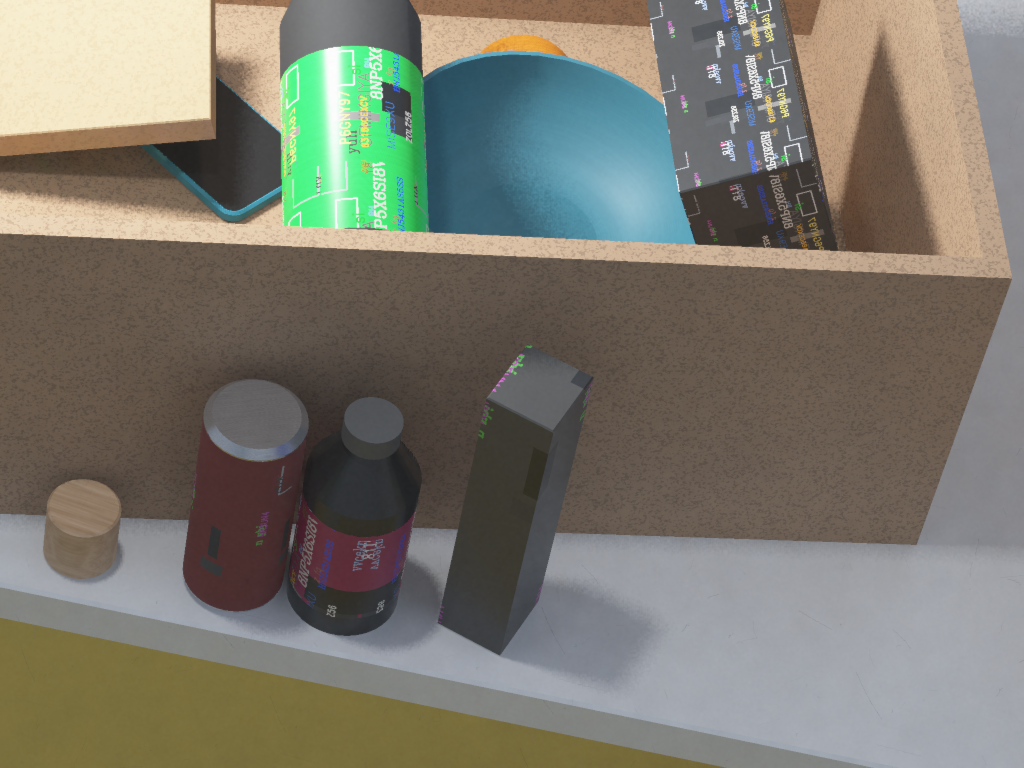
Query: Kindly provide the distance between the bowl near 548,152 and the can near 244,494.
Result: 33 cm
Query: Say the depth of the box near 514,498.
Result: 202 cm
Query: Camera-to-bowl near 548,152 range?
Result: 225 cm
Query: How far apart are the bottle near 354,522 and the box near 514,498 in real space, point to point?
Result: 8 cm
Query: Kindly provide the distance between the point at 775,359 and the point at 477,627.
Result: 21 cm
